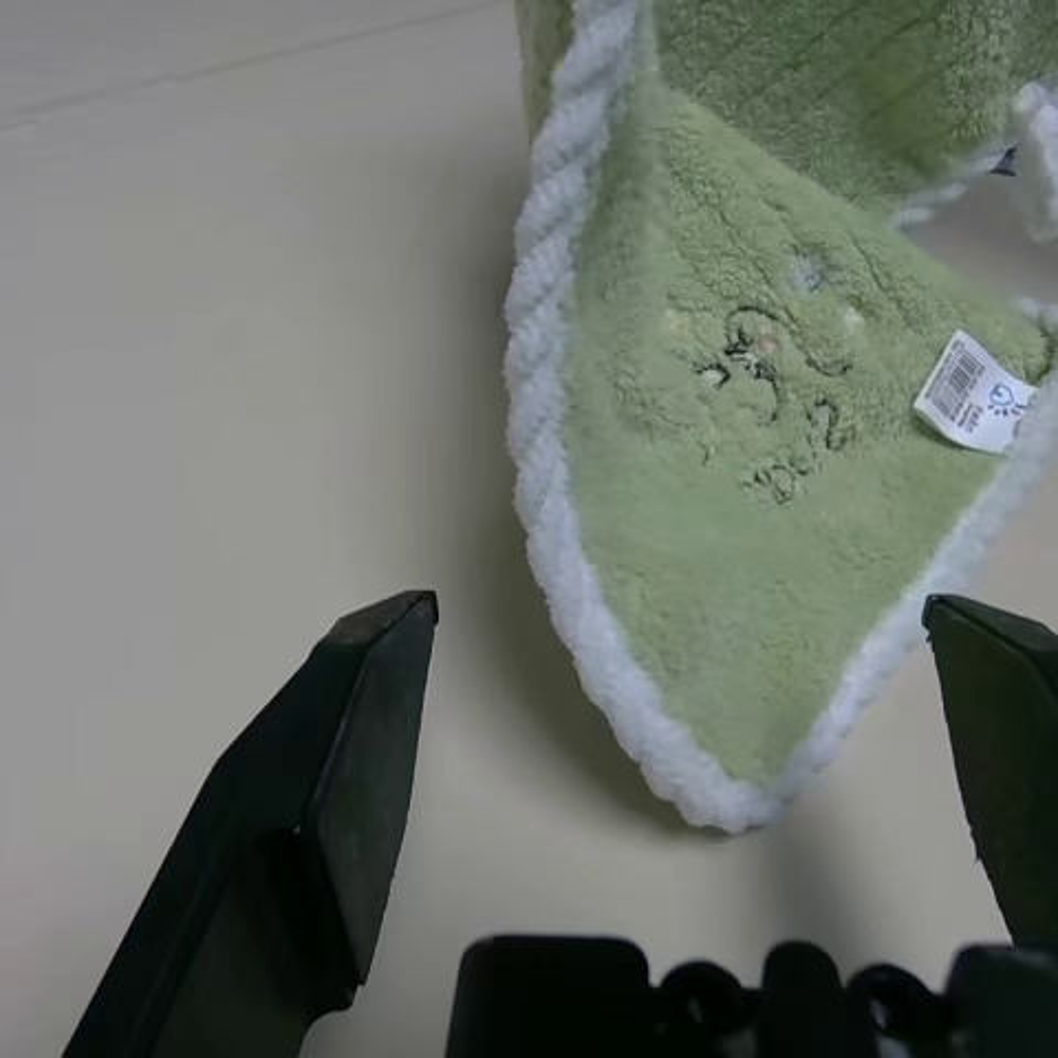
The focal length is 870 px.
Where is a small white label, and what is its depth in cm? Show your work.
Position in the image: (975, 402)
Edges: (933, 370), (1017, 426)
Apparent size = √((1017 − 933)² + (426 − 370)²) = 101 px
Actual size ≈ 2.8 cm
Depth = focal length × actual size / apparent size = 870 × 2.8 / 101 = 24.1 cm
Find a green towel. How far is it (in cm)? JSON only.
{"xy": [691, 567], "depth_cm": 18.9}
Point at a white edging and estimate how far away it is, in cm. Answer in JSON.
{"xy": [602, 60], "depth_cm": 14.7}
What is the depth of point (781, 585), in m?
0.20
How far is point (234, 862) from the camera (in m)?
0.07
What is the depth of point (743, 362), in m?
0.22
